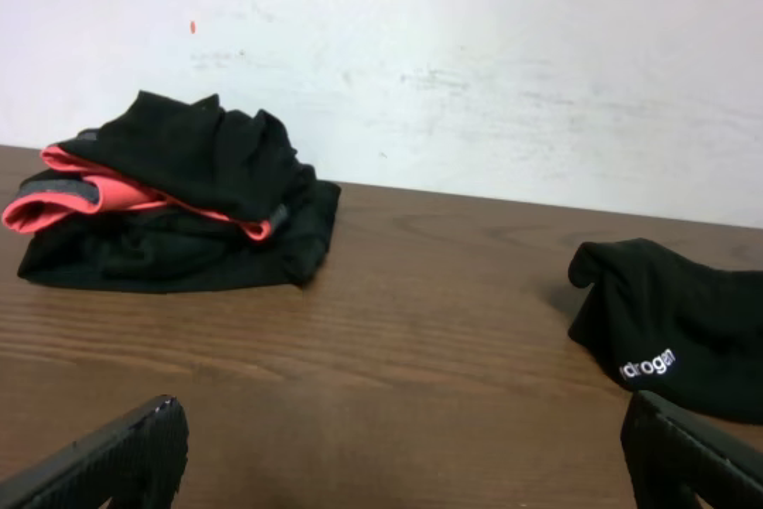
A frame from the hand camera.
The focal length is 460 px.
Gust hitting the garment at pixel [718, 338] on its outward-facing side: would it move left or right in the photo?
left
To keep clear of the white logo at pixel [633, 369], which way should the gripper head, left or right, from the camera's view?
left
